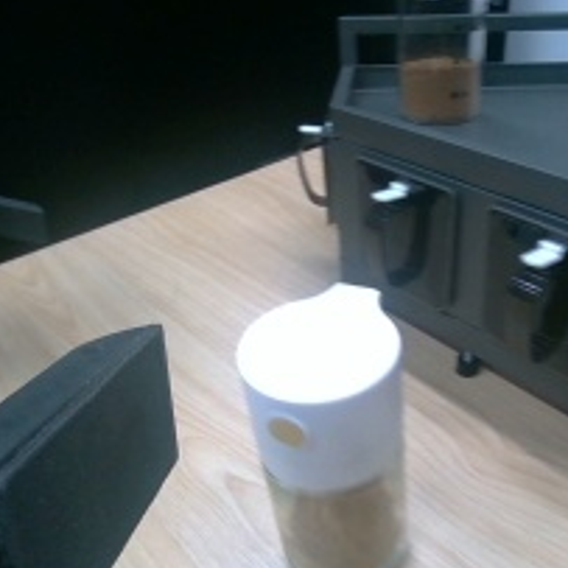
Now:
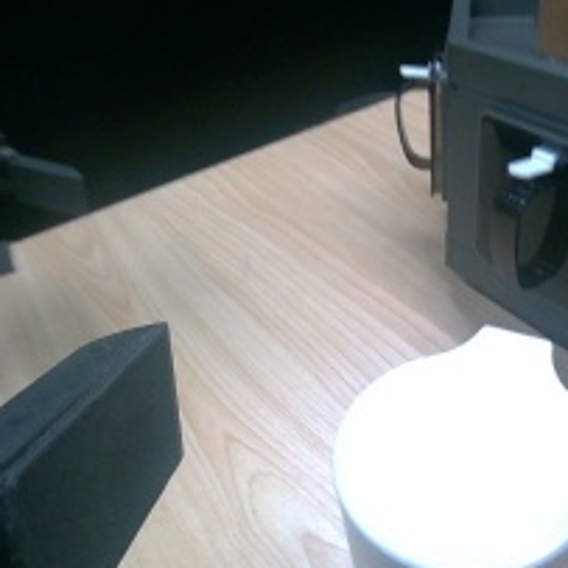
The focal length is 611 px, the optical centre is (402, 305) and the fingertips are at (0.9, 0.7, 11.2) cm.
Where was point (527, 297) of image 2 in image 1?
[397, 295]
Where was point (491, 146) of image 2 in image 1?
[364, 182]
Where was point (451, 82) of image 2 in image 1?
[335, 135]
